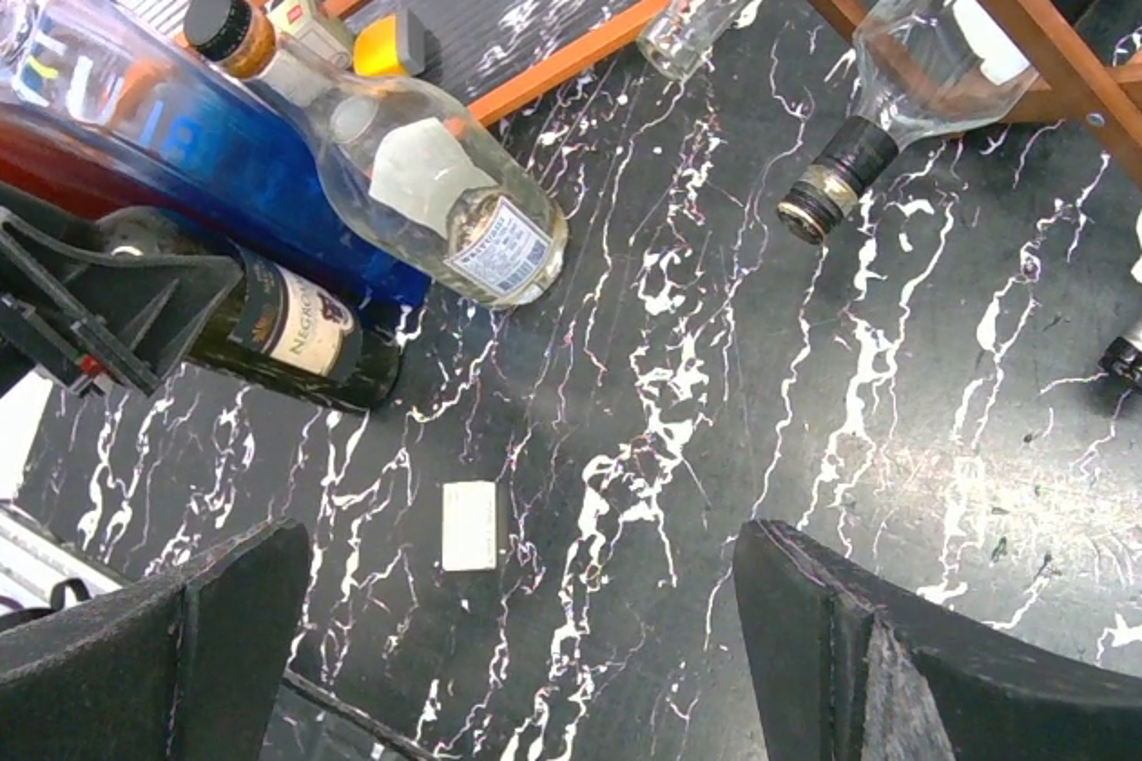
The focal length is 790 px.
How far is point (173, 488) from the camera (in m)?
0.644
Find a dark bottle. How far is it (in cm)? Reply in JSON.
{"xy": [287, 339], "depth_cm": 45.8}
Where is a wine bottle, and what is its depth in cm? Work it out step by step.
Location: (430, 191)
Endpoints: (324, 189), (432, 87)
Apparent size = sqrt((432 - 324)**2 + (189 - 87)**2) = 149 px
True size ~ 7.5 cm
Depth = focal length * true size / apparent size = 790 * 7.5 / 149 = 39.8 cm
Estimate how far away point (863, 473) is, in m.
0.416
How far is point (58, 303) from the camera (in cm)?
31.9
